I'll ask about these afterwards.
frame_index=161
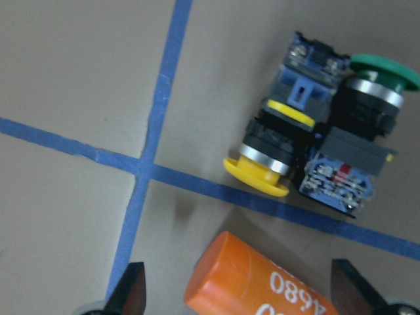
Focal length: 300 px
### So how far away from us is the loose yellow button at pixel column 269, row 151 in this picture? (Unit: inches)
6.1

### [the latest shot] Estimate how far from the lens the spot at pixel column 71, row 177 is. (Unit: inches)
7.8

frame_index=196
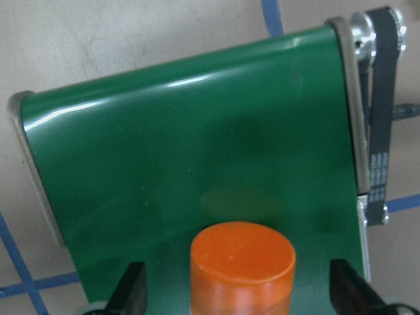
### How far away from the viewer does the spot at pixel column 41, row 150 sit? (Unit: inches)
5.8

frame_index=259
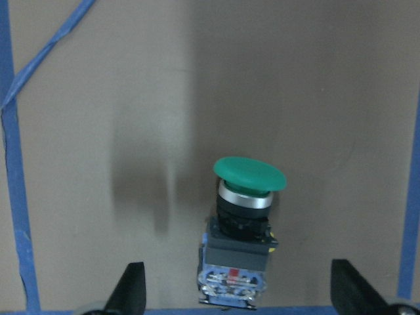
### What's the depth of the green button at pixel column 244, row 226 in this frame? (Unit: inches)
6.4

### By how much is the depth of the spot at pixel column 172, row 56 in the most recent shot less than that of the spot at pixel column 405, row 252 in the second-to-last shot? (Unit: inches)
3.0

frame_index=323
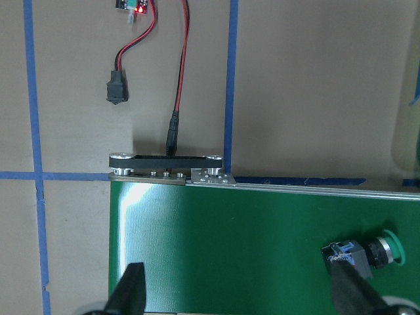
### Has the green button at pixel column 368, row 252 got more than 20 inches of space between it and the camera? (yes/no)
no

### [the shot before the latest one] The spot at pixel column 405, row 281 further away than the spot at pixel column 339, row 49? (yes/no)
yes

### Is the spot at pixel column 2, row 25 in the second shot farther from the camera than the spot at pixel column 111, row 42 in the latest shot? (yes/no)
no

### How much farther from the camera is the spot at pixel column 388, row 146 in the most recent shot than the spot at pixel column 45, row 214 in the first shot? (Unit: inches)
7.8

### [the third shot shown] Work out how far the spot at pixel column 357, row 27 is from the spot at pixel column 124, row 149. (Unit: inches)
5.4

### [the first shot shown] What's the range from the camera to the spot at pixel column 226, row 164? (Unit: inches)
6.4

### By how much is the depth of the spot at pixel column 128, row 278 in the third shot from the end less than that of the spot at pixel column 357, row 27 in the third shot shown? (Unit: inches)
1.1

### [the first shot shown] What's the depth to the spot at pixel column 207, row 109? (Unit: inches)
7.4

